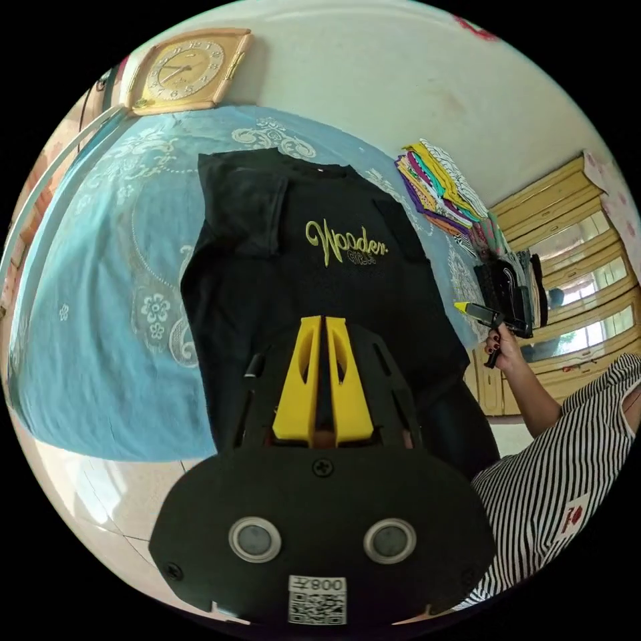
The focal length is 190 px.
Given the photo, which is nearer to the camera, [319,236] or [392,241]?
[319,236]

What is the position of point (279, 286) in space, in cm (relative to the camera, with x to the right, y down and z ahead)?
(-7.4, -6.7, 30.7)

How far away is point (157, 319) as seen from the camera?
0.685 ft

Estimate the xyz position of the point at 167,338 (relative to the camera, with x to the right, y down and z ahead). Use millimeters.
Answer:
(-223, 17, 212)

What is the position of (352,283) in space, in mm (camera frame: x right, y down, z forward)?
(64, -93, 398)

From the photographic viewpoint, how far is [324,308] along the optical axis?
341mm

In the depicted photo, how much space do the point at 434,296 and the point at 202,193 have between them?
694 mm

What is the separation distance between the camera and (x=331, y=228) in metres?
0.418

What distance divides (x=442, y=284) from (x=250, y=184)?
717 mm

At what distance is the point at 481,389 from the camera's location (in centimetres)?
165.7

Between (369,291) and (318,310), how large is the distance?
14.8 centimetres

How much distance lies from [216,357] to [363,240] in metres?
0.437

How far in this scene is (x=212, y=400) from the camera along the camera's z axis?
215mm

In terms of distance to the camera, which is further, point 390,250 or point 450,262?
point 450,262

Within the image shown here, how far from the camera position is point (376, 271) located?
1.470ft

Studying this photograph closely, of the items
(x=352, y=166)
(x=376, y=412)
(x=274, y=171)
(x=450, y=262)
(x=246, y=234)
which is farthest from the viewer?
(x=450, y=262)

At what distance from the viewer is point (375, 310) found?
1.325 feet

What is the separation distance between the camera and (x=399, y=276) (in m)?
0.483

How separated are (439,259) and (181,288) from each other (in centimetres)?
88.8

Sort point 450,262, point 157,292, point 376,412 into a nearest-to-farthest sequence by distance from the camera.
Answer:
point 376,412, point 157,292, point 450,262

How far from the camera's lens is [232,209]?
0.296 m

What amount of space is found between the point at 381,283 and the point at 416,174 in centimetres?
79.0

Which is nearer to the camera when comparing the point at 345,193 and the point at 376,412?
the point at 376,412
